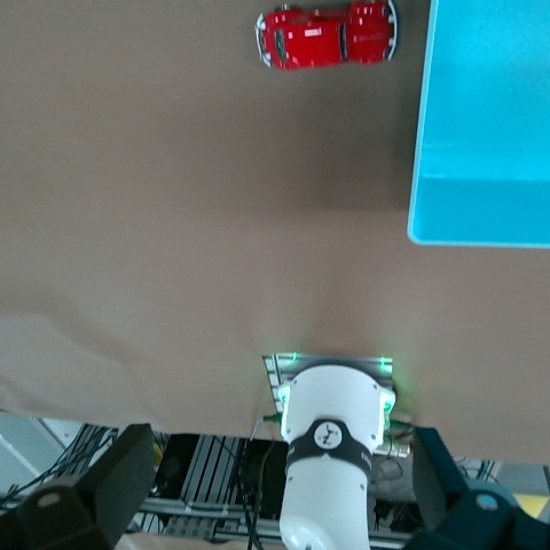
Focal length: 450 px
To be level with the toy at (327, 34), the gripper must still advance two hundred ten millimetres.
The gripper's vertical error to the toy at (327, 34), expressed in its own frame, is two hundred twenty-seven millimetres up.
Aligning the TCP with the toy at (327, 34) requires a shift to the right.
